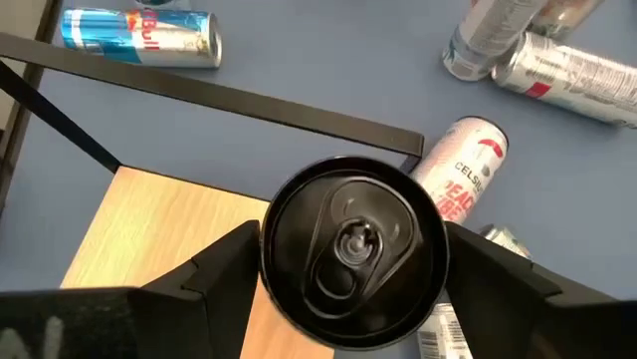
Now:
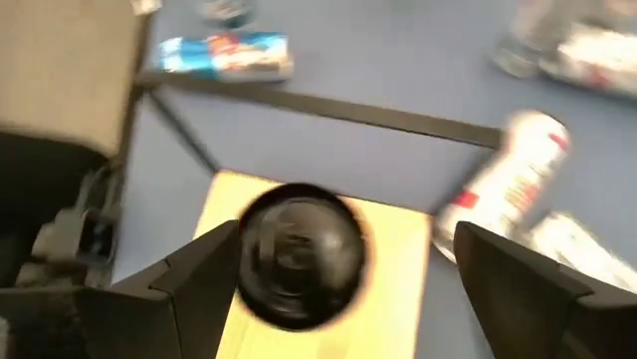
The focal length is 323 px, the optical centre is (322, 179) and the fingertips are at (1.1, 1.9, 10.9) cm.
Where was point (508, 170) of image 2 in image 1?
[441, 175]
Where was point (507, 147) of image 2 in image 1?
[441, 151]
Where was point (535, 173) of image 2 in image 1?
[469, 179]
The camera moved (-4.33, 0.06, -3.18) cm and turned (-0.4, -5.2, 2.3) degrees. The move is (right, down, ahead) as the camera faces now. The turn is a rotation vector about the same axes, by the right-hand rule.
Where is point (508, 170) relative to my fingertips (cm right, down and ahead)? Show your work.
In image 1: (441, 175)
Lens distortion: small
With the camera's turn undone = (441, 175) rotated by (0.4, 5.2, -2.3) degrees = (475, 167)
Parallax in x = 475 - 508 = -33 px
Pixels from centre = 475 - 322 = 153 px
Depth = (focal length * move right - pixels from centre * move ahead) / parallax = (323 * (-4.33) - 153 * (-3.18)) / (-33) = (-1398.59 - (-486.54)) / (-33) = -912.05 / (-33) = 27.6 cm
Right of the camera ~ 16.0 cm
Down from the camera ~ -0.8 cm
From the fingertips = (right, down, depth) - fingertips = (16.0, -0.8, 27.6) - (1.1, 1.9, 10.9) = (14.9, -2.7, 16.7) cm
Is that point where the fingertips would close? no
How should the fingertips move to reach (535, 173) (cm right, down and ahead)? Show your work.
In image 1: (469, 179)
Lens distortion: small
With the camera's turn undone = (469, 179) rotated by (0.4, 5.2, -2.3) degrees = (506, 170)
Parallax in x = 506 - 535 = -29 px
Pixels from centre = 506 - 322 = 184 px
Depth = (focal length * move right - pixels from centre * move ahead) / parallax = (323 * (-4.33) - 184 * (-3.18)) / (-29) = (-1398.59 - (-585.12)) / (-29) = -813.47 / (-29) = 28.1 cm
Right of the camera ~ 18.8 cm
Down from the camera ~ -0.6 cm
From the fingertips = (right, down, depth) - fingertips = (18.8, -0.6, 28.1) - (1.1, 1.9, 10.9) = (17.7, -2.5, 17.2) cm
Is that point where the fingertips would close? no
